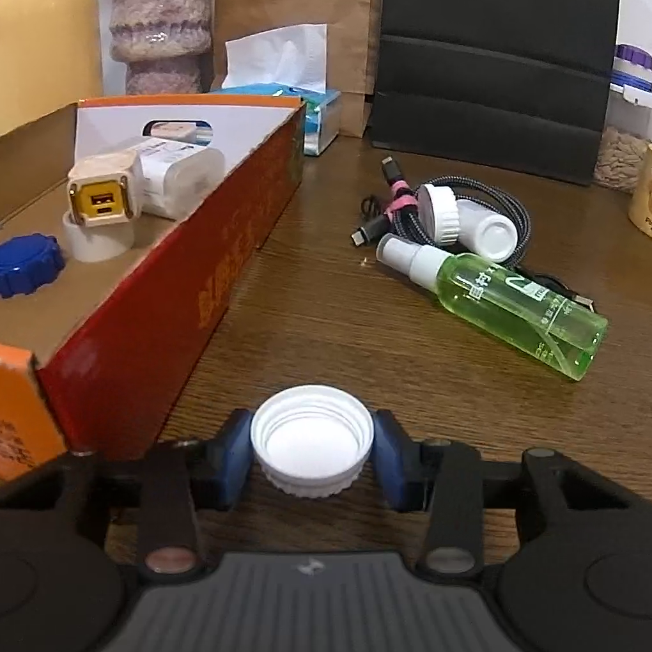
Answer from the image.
From the camera's view, which side of the green spray bottle seen at x=504, y=305 faces away from the blue cap seen at x=22, y=266, right or left, so a sideways reach there won't hit the blue cap seen at x=22, y=266?
a) left
b) right

b

If the gripper were directly over the white cap seen at x=312, y=439 but should be over the green spray bottle seen at x=504, y=305, which way should it shift to correct the error, right or left?
a) right
b) left

a

If the camera image is displayed rotated a half-turn, which side, left or right, would the white cap seen at x=312, y=439 be on relative to the blue cap seen at x=22, y=266?
a) right
b) left

b

Which half of the picture (right or left) would you mask so that the part of the cardboard box seen at x=158, y=295 stays visible?
a) right
b) left

a

For a narrow frame that holds only half the photo, right or left, which half should go in so the part of the cardboard box seen at x=158, y=295 is included?
a) left
b) right

a

If both were identical tools, which would look larger to this wrist camera, the blue cap seen at x=22, y=266 or the white cap seen at x=312, y=439?
a) the blue cap
b) the white cap

b

